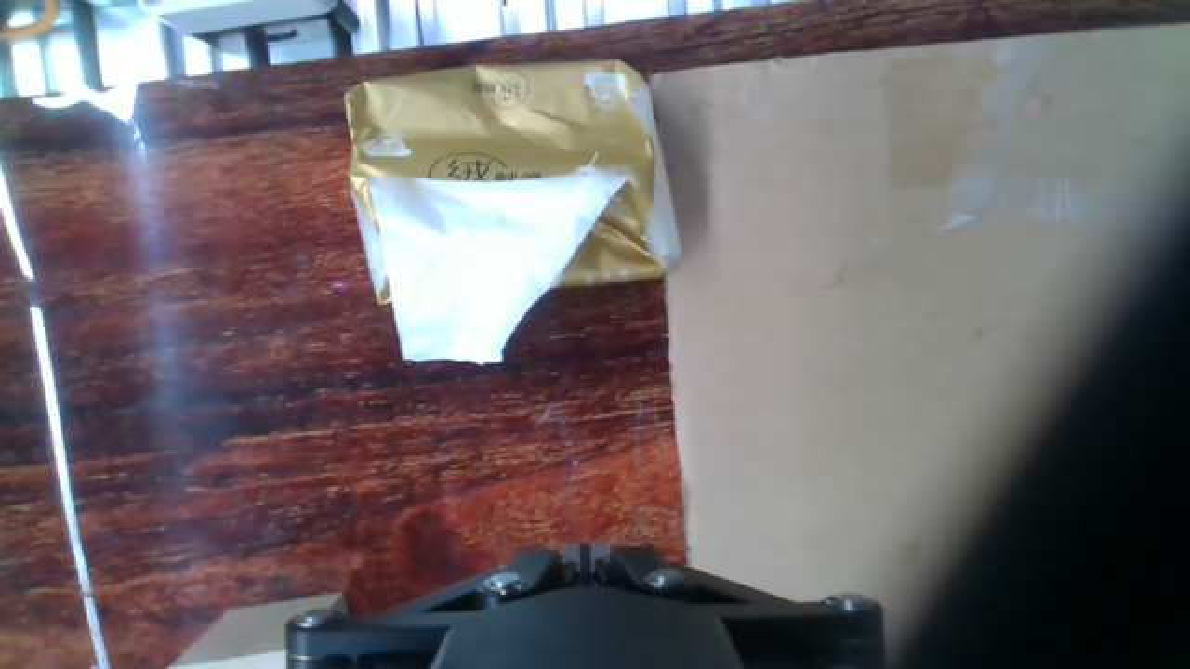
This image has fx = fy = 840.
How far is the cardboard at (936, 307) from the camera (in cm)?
39.8
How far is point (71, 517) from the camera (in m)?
0.406
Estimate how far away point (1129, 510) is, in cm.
40.8
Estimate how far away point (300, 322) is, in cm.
40.1
